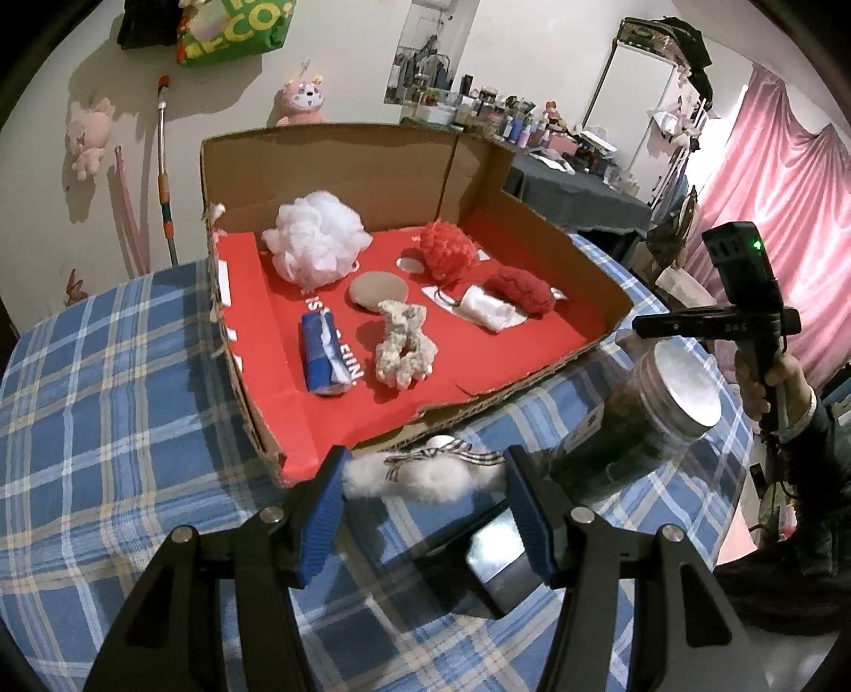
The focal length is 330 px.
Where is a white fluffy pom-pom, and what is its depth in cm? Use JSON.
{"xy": [419, 476], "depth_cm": 9.3}
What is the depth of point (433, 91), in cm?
94.9
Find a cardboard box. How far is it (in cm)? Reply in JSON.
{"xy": [340, 170], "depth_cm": 28.2}
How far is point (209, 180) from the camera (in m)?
0.208
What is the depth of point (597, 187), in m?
1.032
